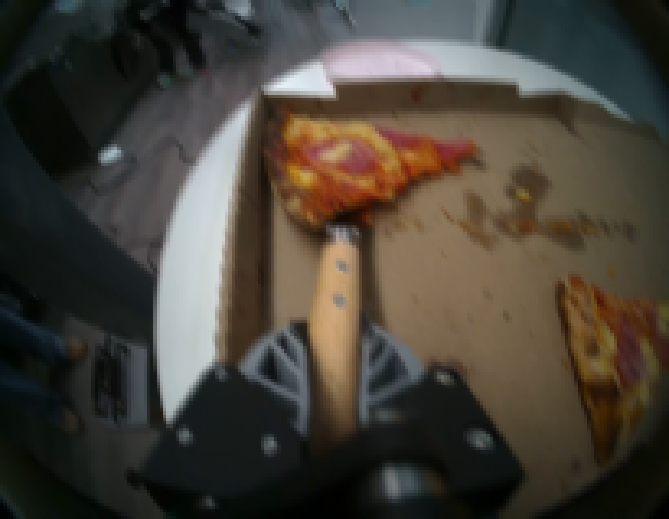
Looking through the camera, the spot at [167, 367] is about 6.1 in away.
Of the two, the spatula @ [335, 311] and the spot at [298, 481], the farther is the spatula @ [335, 311].
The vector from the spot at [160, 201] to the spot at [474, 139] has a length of 59.9 in.
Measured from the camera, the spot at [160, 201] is 51.5 in away.
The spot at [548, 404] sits 5.0 in from the camera.
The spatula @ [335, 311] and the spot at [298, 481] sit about 2.4 in from each other.
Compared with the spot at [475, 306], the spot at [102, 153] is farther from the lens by 57.8 in.
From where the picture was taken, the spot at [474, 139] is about 10.5 in away.
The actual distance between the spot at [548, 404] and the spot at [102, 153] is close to 100.8 in.
